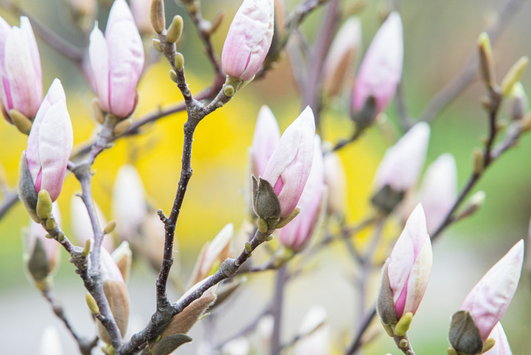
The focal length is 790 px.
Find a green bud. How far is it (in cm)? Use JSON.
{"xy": [486, 60], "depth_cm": 36.3}
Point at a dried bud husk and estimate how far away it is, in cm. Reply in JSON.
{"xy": [27, 189], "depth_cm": 27.9}
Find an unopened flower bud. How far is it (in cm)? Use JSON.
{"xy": [47, 146], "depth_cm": 27.8}
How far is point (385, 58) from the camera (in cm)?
40.5
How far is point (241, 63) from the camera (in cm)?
28.3
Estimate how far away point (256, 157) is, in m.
0.350
